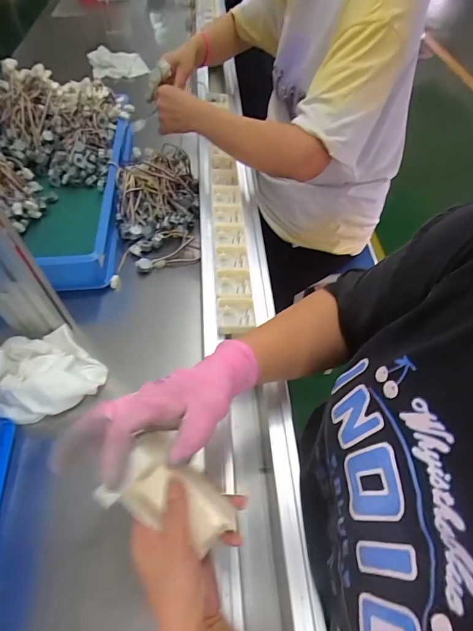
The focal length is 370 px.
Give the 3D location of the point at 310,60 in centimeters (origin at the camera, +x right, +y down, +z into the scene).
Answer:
(13.8, -47.2, 68.9)

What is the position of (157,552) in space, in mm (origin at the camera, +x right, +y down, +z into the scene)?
(-62, 186, 293)

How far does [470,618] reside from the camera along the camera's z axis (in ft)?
0.61

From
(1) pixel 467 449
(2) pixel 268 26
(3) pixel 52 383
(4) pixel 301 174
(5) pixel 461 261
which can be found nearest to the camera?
(1) pixel 467 449

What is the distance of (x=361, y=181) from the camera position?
814 mm

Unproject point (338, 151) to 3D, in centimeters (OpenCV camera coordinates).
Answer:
(16.3, -26.3, 59.4)

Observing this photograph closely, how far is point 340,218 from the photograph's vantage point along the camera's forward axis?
2.761ft

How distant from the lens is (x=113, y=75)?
1.27m

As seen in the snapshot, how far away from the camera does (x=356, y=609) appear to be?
0.24 metres

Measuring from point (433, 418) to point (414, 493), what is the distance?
0.05 m

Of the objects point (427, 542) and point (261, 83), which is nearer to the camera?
point (427, 542)

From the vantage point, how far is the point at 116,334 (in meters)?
0.79

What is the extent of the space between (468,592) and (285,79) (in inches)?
34.42

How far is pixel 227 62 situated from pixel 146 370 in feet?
2.65

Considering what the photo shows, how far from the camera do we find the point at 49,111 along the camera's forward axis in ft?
3.09

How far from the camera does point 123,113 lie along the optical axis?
36.34 inches

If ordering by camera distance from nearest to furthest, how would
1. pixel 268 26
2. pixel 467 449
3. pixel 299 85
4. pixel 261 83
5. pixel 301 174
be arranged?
pixel 467 449 < pixel 301 174 < pixel 299 85 < pixel 268 26 < pixel 261 83

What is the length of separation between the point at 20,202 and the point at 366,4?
719mm

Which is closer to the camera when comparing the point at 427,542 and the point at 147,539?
the point at 427,542

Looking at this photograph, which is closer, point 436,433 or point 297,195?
point 436,433

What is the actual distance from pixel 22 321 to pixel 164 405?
1.441 ft

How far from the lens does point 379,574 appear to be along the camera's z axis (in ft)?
0.77

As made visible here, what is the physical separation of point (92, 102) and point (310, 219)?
0.62 m
